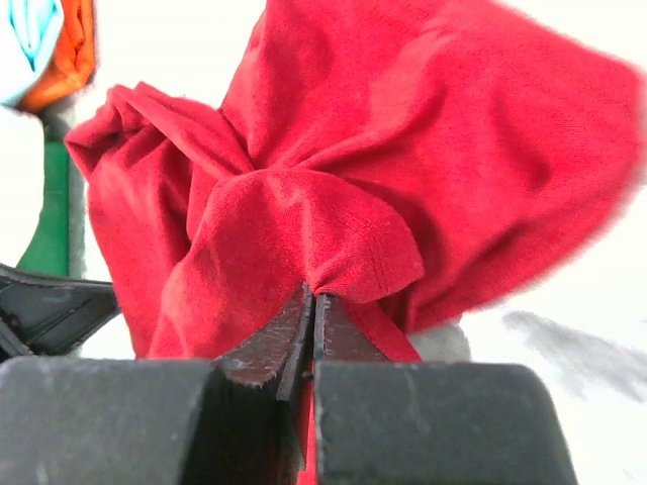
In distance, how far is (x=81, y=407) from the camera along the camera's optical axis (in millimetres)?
32

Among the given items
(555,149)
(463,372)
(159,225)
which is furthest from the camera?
(159,225)

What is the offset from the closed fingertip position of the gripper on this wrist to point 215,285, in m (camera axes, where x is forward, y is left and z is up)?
(0.007, 0.040, 0.001)

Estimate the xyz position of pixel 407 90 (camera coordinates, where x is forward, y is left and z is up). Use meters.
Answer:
(0.160, -0.031, 0.061)

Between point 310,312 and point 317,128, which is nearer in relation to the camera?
point 310,312

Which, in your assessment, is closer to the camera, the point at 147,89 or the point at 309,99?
the point at 309,99

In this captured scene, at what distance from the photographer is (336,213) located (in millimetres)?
140

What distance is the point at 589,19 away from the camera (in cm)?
13.8

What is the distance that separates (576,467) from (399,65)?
0.579 feet

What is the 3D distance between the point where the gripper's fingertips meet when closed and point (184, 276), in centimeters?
5.6

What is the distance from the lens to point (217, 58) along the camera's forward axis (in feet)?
0.864

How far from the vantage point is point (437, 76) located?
0.501 ft

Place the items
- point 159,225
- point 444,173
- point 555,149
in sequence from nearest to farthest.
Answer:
point 555,149 → point 444,173 → point 159,225

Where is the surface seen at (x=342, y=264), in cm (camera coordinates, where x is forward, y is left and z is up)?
(13.1, -0.4, -0.8)

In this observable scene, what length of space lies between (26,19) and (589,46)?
421 mm

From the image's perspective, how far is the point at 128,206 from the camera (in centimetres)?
23.4

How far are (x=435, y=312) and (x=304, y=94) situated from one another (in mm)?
120

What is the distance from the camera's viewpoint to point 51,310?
28.3cm

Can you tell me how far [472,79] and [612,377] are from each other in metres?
0.119

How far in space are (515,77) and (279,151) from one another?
108 millimetres

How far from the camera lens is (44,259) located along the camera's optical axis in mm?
410

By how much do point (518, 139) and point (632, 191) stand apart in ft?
0.135

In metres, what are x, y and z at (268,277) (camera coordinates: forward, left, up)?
(0.153, 0.024, -0.014)

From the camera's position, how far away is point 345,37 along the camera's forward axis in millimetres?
185

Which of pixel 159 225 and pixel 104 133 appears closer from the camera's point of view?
pixel 159 225

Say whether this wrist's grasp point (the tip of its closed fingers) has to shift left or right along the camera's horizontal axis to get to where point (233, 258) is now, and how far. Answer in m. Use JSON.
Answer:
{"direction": "left", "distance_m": 0.032}

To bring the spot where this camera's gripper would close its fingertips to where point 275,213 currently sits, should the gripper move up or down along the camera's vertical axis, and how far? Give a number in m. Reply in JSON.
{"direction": "up", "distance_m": 0.028}
